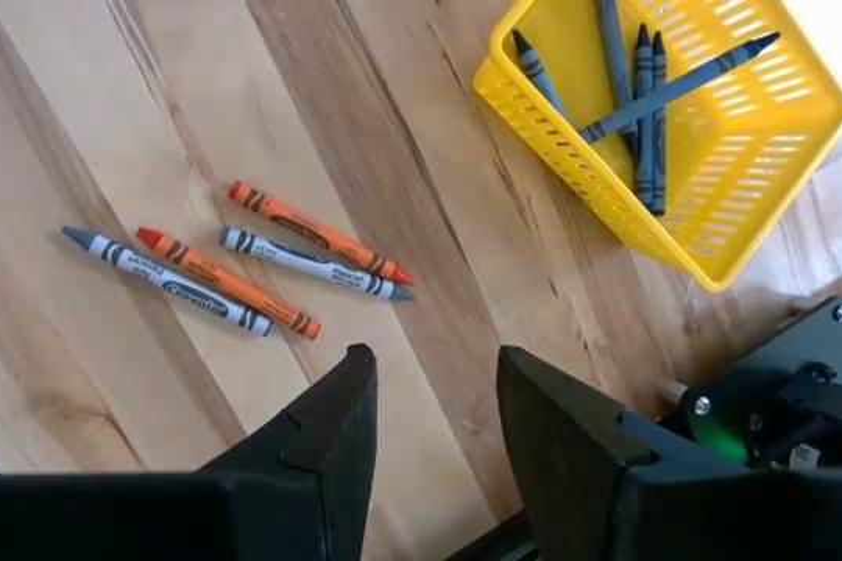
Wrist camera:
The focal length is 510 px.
The off-center distance of the yellow basket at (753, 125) from the gripper centerline is 0.175m to the right.
To line the gripper up with the blue crayon at (747, 52), it needs to move 0.145m to the right.
Counting only the direction the gripper points, the grey crayon at (615, 53) is ahead of the jaw tips by 0.176m.
The side of the gripper that the orange crayon at (261, 203) is on is the left.
The vertical component of the blue crayon at (747, 52)'s offset from the gripper axis, in the wrist image, is 0.074m up.
